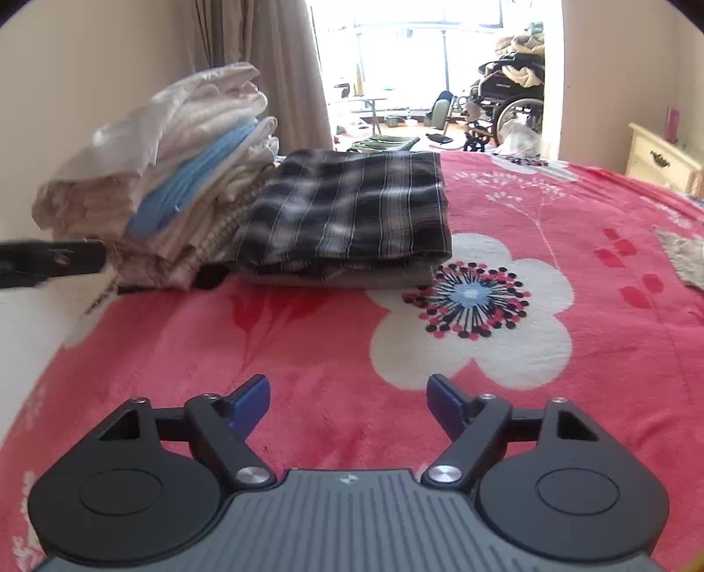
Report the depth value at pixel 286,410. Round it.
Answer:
0.25m
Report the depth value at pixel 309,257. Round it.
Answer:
0.32m
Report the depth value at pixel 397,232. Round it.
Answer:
0.32m
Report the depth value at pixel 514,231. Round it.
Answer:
0.41m
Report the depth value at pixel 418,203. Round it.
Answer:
0.32m
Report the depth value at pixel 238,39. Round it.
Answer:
1.08m
